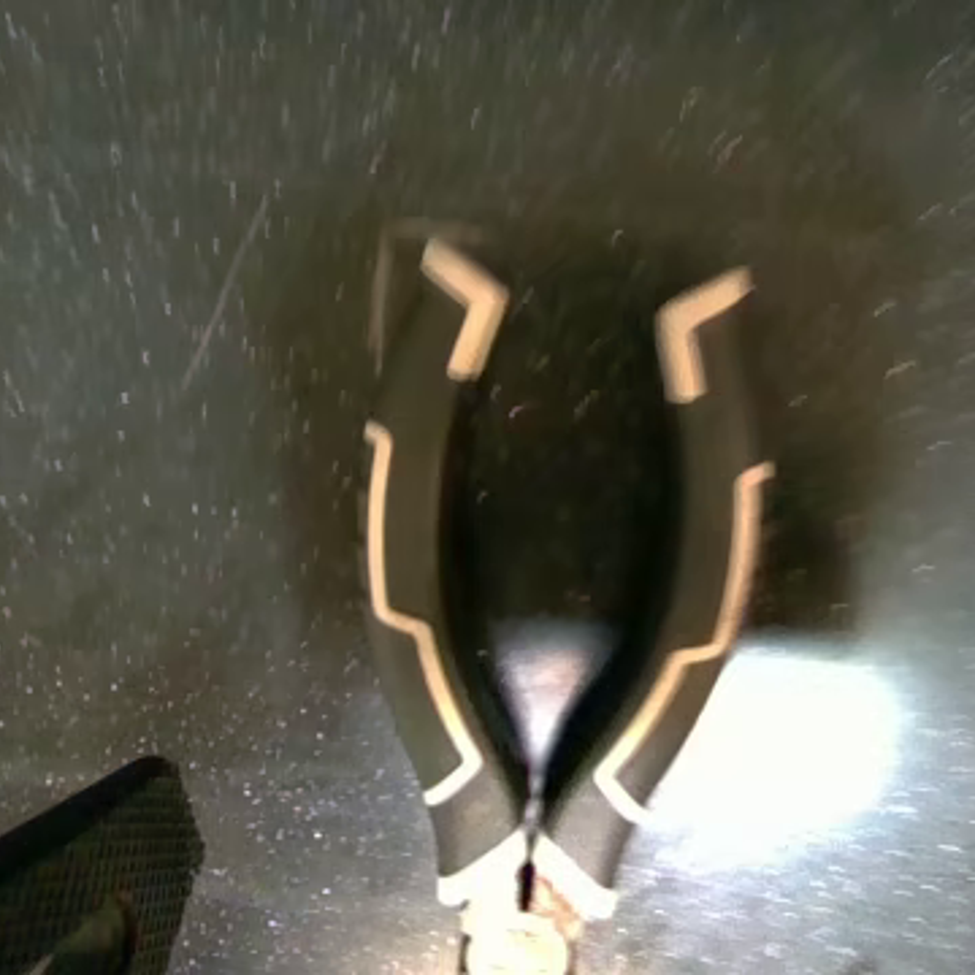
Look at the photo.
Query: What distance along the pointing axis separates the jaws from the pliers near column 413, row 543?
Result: roughly 3.6 centimetres
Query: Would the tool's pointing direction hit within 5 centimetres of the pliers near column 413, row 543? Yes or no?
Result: yes
